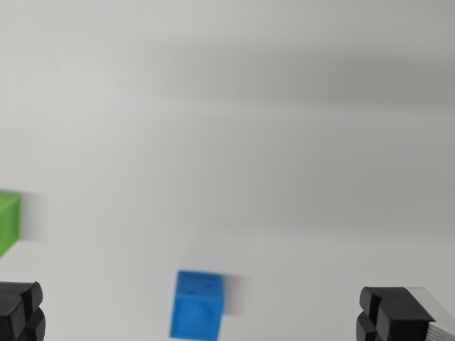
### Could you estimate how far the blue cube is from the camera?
Seen from the camera, the blue cube lies at a depth of 0.423 meters.

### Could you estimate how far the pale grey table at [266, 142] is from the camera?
Seen from the camera, the pale grey table lies at a depth of 0.426 meters.

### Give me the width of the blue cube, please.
A grasp on the blue cube requires a jaw opening of about 0.053 meters.

